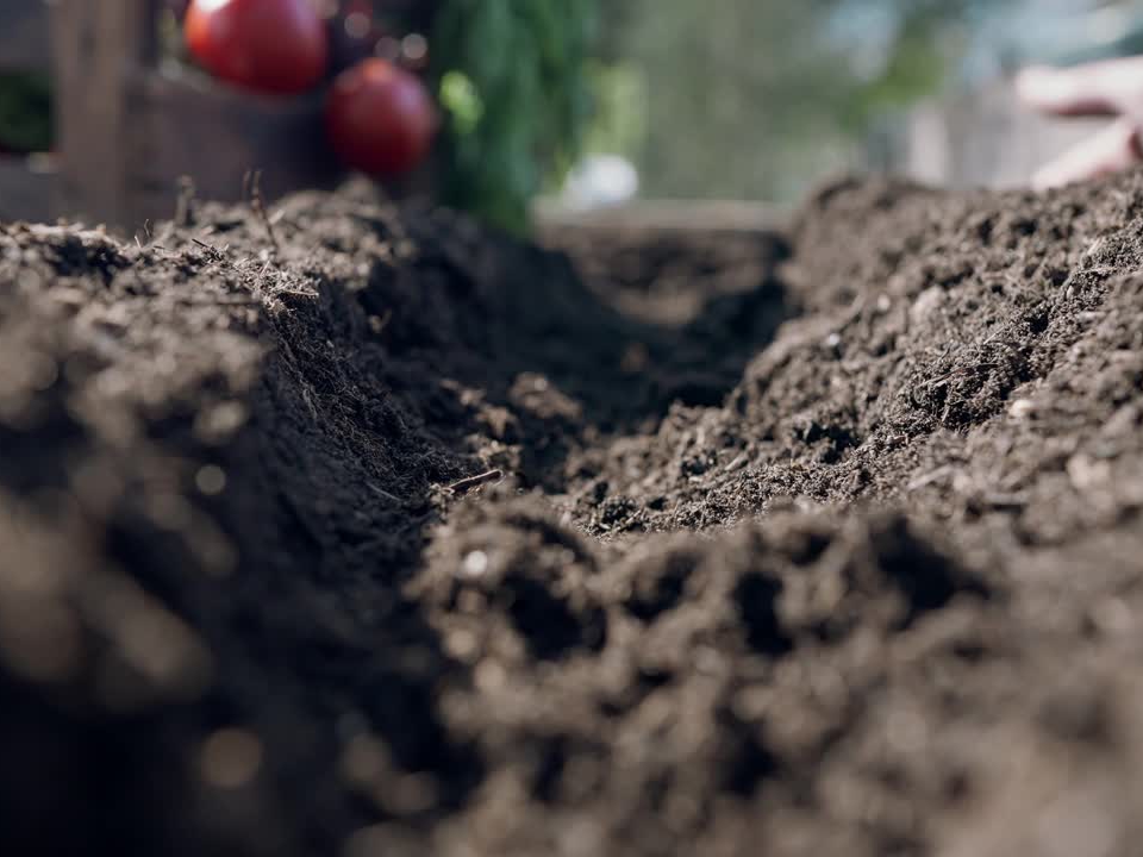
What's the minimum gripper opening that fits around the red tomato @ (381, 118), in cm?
About 6.2 cm.
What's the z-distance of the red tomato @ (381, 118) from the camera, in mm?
About 690 mm.
